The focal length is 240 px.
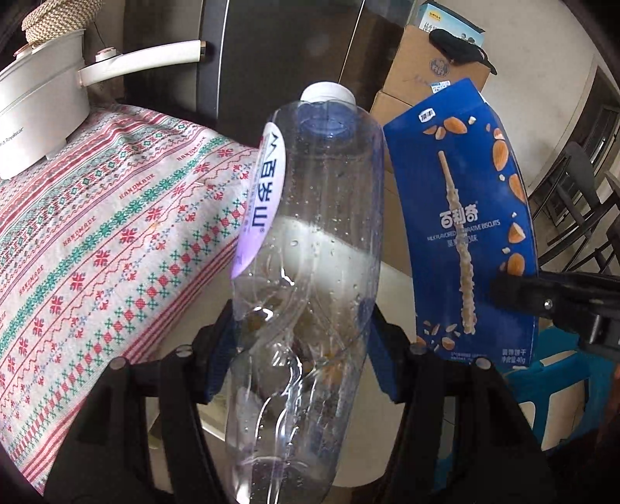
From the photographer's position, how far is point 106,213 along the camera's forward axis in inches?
6.19

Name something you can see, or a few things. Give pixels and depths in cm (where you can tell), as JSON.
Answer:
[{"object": "clear plastic bottle", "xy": [310, 271]}, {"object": "white pot", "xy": [35, 109]}, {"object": "box", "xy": [465, 217], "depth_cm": 11.6}]

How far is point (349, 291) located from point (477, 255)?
0.09 m

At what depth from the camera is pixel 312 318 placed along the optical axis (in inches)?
3.13

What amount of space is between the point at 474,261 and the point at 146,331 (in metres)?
0.20

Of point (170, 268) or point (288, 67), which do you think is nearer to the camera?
point (170, 268)

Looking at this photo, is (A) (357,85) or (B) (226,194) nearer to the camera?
(B) (226,194)

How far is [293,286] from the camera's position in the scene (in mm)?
81

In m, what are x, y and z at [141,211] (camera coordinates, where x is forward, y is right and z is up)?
(0.166, -0.132, 0.027)

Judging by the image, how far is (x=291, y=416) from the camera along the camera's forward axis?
0.07m

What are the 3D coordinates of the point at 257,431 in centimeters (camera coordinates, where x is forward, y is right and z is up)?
(6.7, -1.6, -7.0)

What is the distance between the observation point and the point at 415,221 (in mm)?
147

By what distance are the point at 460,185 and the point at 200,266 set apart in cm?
18.0

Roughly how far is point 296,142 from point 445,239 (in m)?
0.11

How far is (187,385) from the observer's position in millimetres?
58

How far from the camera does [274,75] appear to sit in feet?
1.24

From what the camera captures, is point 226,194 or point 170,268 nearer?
point 170,268

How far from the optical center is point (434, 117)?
12.5 cm
